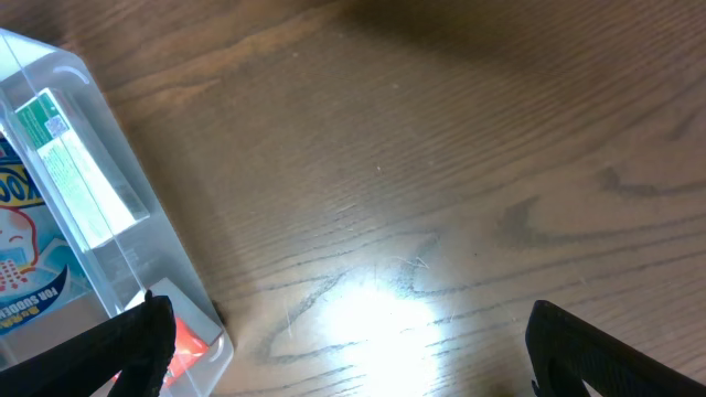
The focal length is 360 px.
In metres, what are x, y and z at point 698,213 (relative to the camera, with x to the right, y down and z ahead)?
(0.254, 0.012, 0.258)

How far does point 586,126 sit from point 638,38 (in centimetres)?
6.6

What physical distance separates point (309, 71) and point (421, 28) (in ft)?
0.29

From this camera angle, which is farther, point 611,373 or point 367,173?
point 367,173

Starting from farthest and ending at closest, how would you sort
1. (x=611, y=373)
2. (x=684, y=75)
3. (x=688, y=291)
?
(x=688, y=291)
(x=684, y=75)
(x=611, y=373)

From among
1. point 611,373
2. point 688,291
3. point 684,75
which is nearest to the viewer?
point 611,373

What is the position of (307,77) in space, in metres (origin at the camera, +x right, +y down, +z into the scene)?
(-0.032, -0.091, 0.274)

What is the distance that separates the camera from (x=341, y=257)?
0.29m

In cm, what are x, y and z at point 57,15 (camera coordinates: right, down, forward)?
(-23.6, -14.6, 28.7)

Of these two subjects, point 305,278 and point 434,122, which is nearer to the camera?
point 434,122

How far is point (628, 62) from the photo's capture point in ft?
0.82

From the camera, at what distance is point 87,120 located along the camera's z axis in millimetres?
277

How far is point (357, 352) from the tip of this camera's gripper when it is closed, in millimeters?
230

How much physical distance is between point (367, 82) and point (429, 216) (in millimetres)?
113

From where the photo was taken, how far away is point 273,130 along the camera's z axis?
0.927ft

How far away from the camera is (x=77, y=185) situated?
274 mm

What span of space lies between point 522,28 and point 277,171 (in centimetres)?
20.9

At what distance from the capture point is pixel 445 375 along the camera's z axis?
298 mm

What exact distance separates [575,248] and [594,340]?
0.23 meters

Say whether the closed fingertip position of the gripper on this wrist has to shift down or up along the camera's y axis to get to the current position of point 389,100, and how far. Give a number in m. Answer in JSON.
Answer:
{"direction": "up", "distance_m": 0.107}

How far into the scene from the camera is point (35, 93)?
270 millimetres

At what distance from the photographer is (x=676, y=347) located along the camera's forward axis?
0.27 meters

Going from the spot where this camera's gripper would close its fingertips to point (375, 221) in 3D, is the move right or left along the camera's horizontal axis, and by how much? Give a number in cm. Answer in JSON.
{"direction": "right", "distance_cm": 2.1}

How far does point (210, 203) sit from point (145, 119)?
87 millimetres

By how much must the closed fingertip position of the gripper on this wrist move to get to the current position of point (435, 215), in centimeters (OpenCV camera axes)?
(6.7, -2.0, 18.5)

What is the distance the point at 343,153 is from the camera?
0.28m

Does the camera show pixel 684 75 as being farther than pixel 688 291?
No
